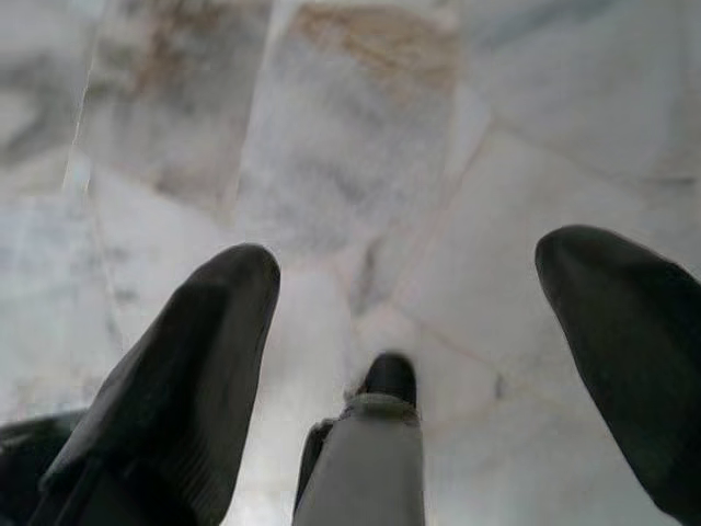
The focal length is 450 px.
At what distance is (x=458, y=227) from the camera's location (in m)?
0.620

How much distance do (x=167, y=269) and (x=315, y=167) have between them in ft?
0.930

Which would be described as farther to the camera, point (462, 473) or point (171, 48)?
point (171, 48)

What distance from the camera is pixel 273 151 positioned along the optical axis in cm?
67.8

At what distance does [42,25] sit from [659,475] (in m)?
1.079

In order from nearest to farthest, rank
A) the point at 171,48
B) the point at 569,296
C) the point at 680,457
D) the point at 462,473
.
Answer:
1. the point at 680,457
2. the point at 569,296
3. the point at 462,473
4. the point at 171,48

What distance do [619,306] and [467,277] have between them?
0.547 m

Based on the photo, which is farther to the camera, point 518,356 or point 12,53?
point 12,53

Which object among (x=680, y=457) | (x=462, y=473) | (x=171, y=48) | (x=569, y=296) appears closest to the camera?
(x=680, y=457)

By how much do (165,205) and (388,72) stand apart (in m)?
0.402

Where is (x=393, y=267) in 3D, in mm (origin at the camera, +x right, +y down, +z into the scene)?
(57, 14, 632)

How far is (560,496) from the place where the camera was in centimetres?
55.8

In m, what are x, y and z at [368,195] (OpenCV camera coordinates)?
(0.021, -0.093, 0.651)

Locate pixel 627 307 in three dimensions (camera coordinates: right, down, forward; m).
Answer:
(0.044, 0.008, 0.071)

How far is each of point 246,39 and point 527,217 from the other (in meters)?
0.507

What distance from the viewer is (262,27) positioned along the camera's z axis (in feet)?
2.265

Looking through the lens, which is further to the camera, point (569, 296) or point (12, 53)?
point (12, 53)

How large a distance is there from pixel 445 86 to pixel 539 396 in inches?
17.62

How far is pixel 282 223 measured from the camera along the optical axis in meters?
0.667

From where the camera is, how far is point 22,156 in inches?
29.89

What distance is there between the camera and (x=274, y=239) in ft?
2.188

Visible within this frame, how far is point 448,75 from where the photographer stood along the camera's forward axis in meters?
0.642

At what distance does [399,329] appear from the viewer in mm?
617
